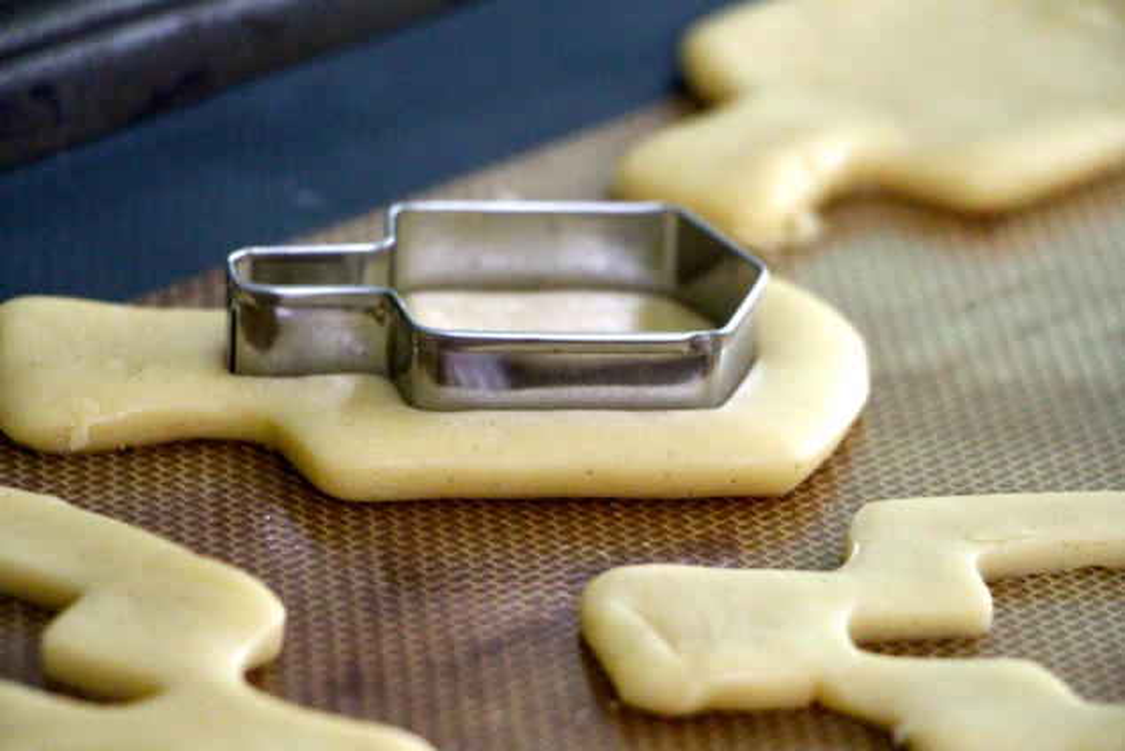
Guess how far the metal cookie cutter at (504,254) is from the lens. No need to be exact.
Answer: 396 mm
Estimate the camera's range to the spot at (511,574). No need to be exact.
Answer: 345 mm
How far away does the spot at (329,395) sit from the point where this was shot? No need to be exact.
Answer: 363 mm
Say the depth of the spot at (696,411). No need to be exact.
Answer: 364 mm
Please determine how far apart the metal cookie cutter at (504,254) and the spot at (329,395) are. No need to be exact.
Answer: 47 mm
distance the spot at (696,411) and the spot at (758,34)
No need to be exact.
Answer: 134 mm
